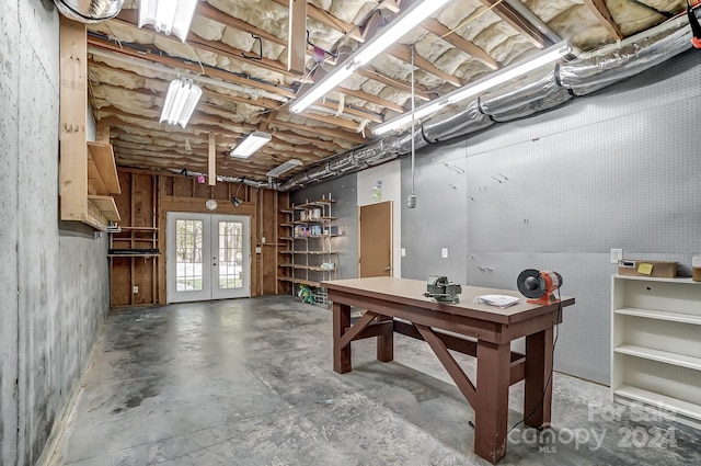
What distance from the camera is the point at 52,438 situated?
215 centimetres

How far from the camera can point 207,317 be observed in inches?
239

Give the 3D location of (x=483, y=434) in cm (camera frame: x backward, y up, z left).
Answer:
(-207, -123, -81)

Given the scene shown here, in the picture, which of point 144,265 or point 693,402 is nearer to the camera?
point 693,402

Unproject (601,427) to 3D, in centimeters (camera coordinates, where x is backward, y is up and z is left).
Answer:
(-241, -138, -179)

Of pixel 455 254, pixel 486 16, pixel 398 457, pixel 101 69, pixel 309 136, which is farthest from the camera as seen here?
pixel 309 136

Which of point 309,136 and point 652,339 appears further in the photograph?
point 309,136

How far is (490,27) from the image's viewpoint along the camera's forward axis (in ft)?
8.94

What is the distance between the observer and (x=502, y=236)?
3875mm

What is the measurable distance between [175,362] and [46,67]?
297 cm

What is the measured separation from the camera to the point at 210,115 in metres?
4.50

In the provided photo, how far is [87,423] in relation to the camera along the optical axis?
2467mm

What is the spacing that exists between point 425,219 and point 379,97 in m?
1.84

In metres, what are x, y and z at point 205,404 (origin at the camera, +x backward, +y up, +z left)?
(-2.78, -1.40, 1.19)

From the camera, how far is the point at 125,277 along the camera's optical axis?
23.6 feet

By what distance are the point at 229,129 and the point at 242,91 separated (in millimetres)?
1456

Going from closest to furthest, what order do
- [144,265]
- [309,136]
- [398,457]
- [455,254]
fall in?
[398,457], [455,254], [309,136], [144,265]

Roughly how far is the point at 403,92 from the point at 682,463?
3728 mm

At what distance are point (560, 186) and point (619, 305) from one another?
119 centimetres

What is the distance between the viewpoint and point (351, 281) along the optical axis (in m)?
3.68

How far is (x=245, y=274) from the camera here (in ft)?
27.6

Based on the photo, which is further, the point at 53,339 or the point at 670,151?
the point at 670,151

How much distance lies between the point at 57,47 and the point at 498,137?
4.09 m
